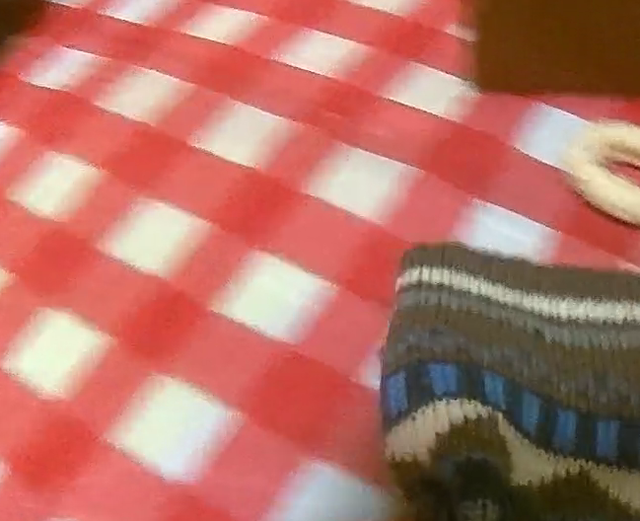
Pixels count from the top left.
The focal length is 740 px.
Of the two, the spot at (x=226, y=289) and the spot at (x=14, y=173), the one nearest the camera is the spot at (x=226, y=289).
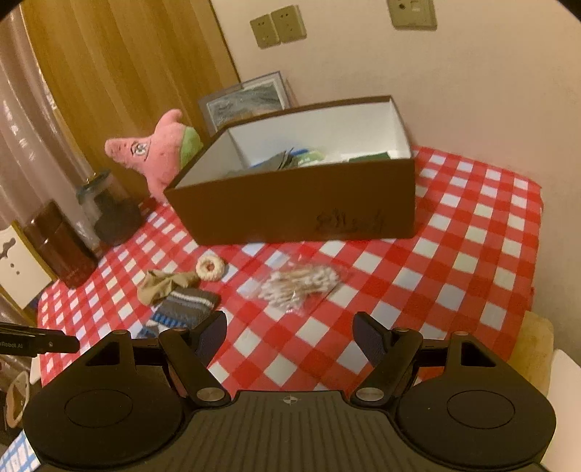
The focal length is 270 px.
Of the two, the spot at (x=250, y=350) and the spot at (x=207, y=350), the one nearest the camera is the spot at (x=207, y=350).
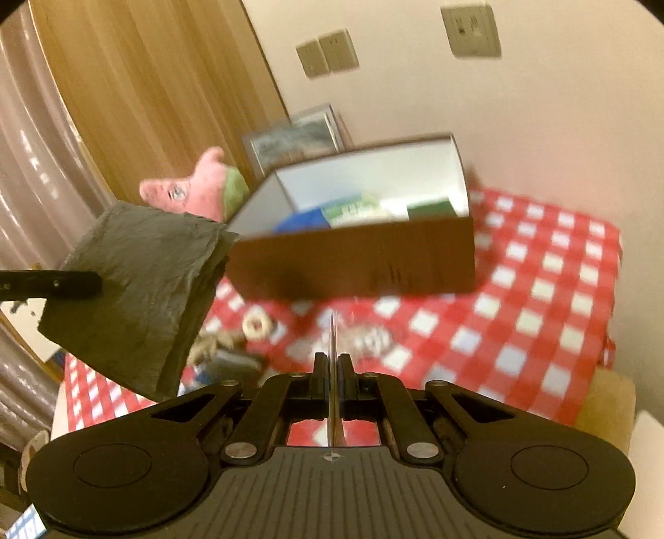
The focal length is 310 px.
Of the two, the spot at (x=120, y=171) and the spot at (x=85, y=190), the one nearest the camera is the spot at (x=120, y=171).
